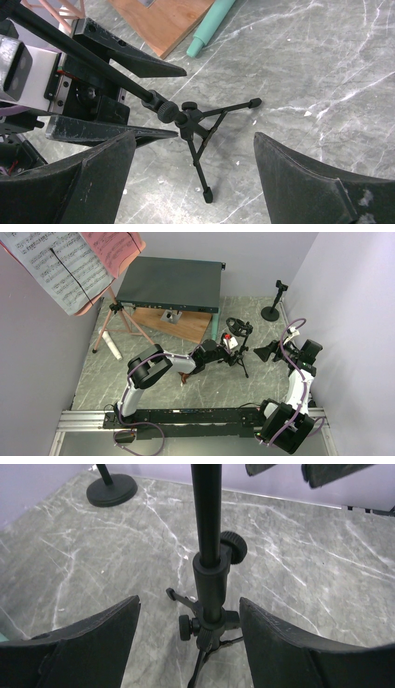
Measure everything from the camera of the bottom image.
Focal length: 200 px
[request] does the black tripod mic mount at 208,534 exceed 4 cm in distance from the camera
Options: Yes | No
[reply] Yes
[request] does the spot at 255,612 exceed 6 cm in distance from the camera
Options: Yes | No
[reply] Yes
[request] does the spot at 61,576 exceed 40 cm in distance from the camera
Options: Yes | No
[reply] No
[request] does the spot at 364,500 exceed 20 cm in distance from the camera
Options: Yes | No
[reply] Yes
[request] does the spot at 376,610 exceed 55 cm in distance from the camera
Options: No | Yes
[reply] No
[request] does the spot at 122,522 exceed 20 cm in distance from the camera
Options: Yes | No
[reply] Yes
